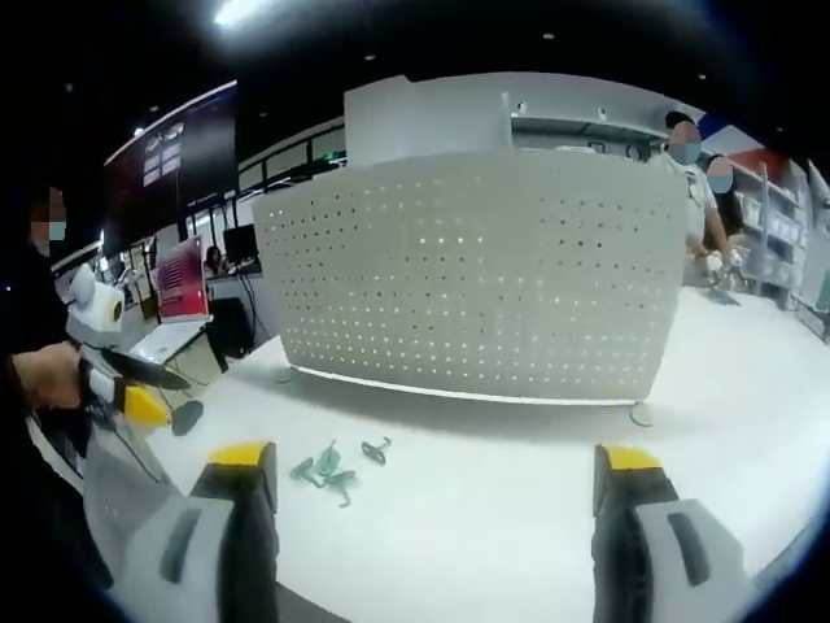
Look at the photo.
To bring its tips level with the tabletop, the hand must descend 20.1 cm.
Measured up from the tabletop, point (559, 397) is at 1.6 cm.
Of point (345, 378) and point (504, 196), point (345, 378) is lower.
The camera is 30.2 cm above the tabletop.
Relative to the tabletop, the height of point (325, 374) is 0.0 cm.
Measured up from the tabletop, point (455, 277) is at 20.7 cm.
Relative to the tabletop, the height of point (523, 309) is 16.4 cm.
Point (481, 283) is 19.9 cm above the tabletop.
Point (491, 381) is 4.1 cm above the tabletop.
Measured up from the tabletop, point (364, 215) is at 30.2 cm.
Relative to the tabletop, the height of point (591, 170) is 35.1 cm.
